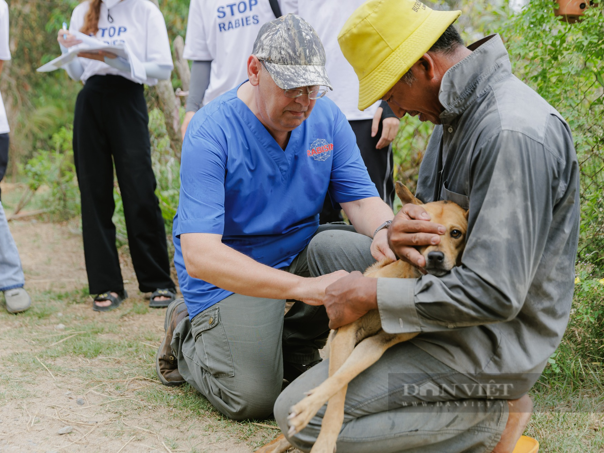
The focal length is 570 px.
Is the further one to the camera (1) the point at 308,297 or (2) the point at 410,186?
(2) the point at 410,186

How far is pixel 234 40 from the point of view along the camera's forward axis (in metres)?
3.95

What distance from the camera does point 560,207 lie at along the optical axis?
78.6 inches

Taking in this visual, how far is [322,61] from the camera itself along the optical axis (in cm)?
279

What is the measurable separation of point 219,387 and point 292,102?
144cm

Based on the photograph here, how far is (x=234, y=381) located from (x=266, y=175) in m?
1.04

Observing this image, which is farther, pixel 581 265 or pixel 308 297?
pixel 581 265

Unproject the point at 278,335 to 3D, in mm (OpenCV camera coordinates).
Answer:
(-122, 561, 2942)

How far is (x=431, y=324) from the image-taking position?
2.01 m

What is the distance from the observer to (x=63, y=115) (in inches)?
468

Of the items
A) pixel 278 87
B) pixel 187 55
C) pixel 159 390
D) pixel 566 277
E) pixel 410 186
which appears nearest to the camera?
pixel 566 277

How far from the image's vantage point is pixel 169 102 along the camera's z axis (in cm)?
629

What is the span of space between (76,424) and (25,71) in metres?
11.1

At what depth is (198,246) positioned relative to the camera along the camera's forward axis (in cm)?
260

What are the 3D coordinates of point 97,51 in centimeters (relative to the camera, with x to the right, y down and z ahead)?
(-147, -127, 414)

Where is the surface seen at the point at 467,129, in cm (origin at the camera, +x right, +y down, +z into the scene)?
(62, -36, 213)

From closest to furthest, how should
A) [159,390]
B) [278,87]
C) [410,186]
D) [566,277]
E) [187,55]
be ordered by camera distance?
[566,277], [278,87], [159,390], [187,55], [410,186]

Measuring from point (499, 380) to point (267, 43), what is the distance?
1.79m

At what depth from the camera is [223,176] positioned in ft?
9.21

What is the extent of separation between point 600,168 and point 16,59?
11.8 meters

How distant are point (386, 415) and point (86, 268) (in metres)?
3.09

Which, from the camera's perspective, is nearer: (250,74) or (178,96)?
(250,74)

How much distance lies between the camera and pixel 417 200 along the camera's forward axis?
2.26 m
